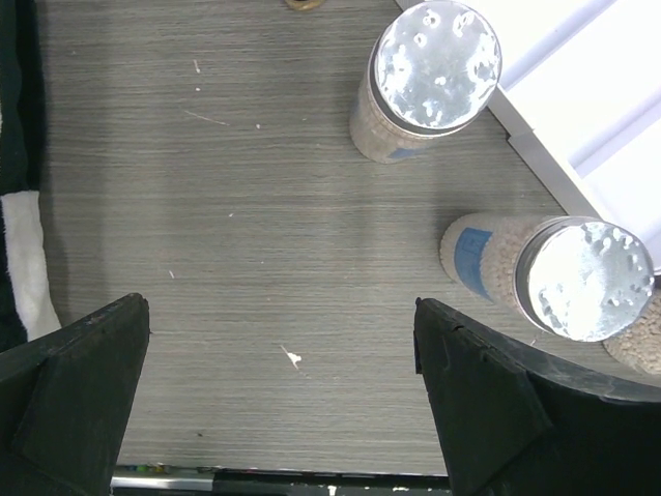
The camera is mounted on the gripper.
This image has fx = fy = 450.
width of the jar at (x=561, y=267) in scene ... 0.05 m
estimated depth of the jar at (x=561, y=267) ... 0.20 m
